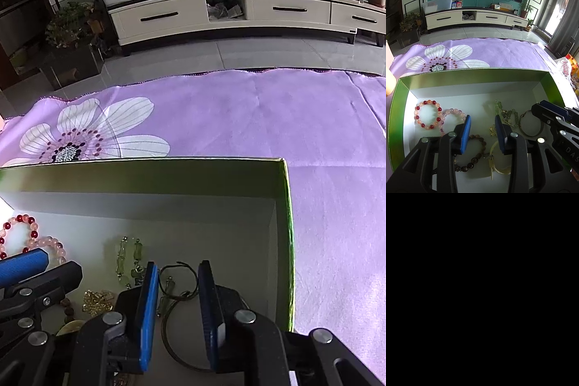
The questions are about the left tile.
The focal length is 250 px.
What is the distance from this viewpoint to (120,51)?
1531 millimetres

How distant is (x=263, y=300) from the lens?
0.501ft

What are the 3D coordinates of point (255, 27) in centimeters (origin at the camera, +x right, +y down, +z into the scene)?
(42.2, -109.7, 137.7)

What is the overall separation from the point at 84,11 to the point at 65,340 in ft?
6.20

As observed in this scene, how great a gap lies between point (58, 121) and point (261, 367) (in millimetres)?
394

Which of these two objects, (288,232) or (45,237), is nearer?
(288,232)

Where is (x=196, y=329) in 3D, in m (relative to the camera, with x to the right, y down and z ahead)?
(0.003, 0.089, 0.149)

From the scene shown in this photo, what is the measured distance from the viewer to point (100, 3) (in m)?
1.26

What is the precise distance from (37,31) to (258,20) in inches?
113.81

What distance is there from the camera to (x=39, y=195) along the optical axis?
0.652ft

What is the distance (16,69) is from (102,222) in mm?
2957

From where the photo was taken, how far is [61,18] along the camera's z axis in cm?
125.9

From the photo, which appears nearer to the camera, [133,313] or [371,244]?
[133,313]

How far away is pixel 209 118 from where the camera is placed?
0.28 metres

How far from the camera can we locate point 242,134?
0.837 ft

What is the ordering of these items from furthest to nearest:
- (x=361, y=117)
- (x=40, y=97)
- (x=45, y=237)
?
1. (x=40, y=97)
2. (x=361, y=117)
3. (x=45, y=237)

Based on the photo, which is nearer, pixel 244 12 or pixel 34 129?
pixel 34 129

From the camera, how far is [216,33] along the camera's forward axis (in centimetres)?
143.6

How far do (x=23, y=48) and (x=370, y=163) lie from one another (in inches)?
135.72

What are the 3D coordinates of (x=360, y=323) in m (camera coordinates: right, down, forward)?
(0.120, 0.089, 0.132)

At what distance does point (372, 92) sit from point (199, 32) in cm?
148.6

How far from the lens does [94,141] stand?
28.8 centimetres

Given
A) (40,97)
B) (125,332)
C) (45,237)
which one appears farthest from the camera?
(40,97)
